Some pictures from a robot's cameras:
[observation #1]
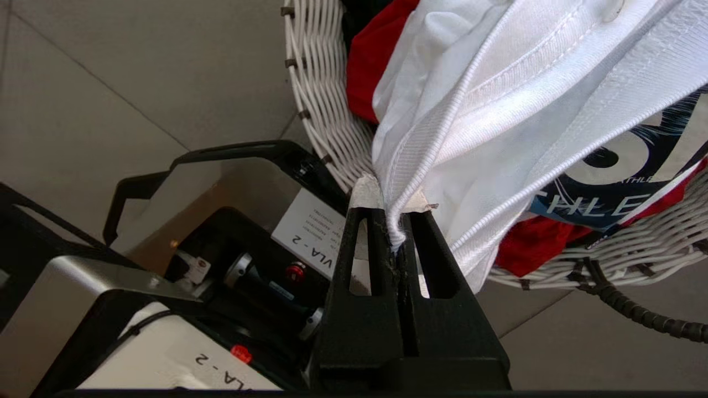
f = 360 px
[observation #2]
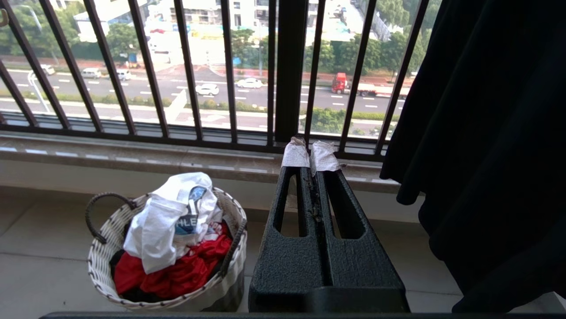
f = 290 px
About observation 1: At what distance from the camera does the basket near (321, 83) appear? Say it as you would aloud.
three hundred eleven millimetres
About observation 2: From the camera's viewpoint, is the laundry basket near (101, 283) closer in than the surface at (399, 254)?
yes
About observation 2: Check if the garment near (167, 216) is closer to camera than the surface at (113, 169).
yes
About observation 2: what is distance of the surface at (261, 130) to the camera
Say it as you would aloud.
one thousand seventy-three millimetres
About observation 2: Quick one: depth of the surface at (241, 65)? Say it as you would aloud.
nine hundred seven millimetres
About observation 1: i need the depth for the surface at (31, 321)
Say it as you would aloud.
three hundred ten millimetres
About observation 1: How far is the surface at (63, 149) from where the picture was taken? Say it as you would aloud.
nine hundred ten millimetres
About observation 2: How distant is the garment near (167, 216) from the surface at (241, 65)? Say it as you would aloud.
five hundred twenty-seven millimetres
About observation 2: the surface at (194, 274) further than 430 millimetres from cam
yes
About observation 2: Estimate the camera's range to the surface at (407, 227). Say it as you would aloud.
one thousand one hundred twenty-seven millimetres
